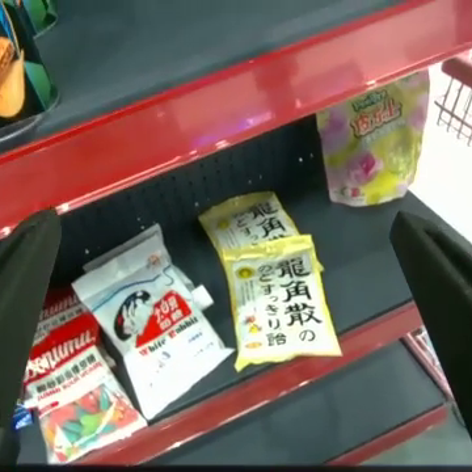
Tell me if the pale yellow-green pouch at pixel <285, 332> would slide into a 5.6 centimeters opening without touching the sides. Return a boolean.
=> false
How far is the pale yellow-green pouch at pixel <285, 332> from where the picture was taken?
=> 55.4 centimeters
